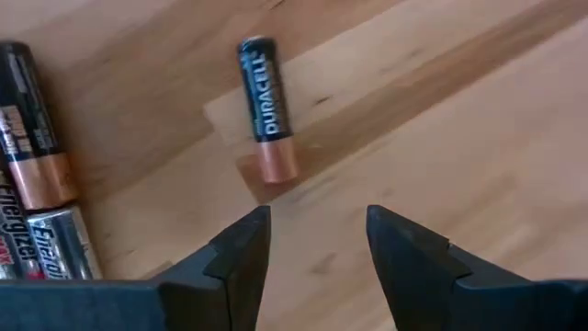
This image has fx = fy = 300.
how much sideways and how much vertical for the gripper to target the dark battery at (19, 257)
=> Left 97 millimetres, down 3 millimetres
What move do the gripper fingers need, in their own frame, to reach the copper-and-black battery at (35, 155)?
=> Left 89 millimetres, up 28 millimetres, back 12 millimetres
depth from camera for the dark battery at (19, 257)
=> Roughly 93 millimetres
